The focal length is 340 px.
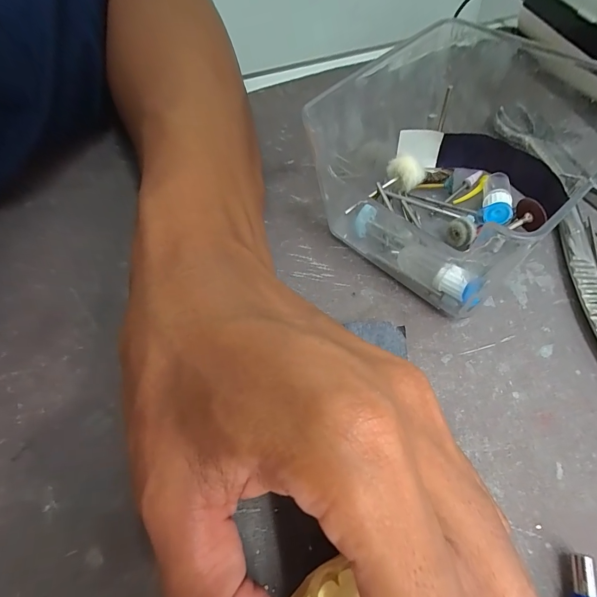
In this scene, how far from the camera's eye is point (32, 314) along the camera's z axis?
0.179 m

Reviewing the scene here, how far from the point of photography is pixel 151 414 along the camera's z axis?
87 mm

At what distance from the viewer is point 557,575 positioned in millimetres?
95

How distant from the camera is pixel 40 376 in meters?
0.159

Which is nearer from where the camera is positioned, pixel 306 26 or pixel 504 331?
pixel 504 331

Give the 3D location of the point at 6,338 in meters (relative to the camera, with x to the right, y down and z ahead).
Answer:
(-0.138, 0.020, 0.173)

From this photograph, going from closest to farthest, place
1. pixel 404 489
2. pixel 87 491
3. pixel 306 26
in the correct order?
pixel 404 489 < pixel 87 491 < pixel 306 26

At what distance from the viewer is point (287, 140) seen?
0.229 m

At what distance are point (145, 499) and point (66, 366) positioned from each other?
0.103 meters

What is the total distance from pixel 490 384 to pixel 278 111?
218mm

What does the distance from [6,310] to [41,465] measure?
8.7 cm

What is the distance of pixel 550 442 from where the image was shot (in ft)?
0.378

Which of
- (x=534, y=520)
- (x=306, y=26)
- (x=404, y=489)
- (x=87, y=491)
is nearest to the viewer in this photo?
(x=404, y=489)

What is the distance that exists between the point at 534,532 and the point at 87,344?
0.195 m

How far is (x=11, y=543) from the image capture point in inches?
4.88

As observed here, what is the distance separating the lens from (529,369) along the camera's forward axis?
0.428 ft

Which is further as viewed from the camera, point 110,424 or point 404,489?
point 110,424

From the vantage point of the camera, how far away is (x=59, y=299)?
0.183 m

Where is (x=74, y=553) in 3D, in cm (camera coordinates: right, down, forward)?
(-7.8, 9.0, 11.9)

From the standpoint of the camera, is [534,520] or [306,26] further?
[306,26]

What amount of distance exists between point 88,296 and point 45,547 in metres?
0.109

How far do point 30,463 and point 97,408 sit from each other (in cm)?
3.1

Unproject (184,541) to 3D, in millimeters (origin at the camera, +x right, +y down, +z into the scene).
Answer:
(-26, 58, 79)
